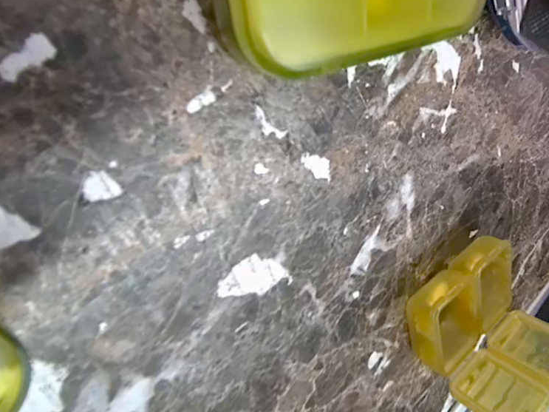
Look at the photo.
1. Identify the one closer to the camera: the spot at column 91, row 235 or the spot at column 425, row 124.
The spot at column 91, row 235.
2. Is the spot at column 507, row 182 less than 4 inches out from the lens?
Nope.
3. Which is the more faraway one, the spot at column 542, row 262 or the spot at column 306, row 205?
The spot at column 542, row 262.
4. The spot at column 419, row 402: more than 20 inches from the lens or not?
Nope.
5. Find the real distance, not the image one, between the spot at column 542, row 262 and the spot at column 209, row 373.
9 inches.
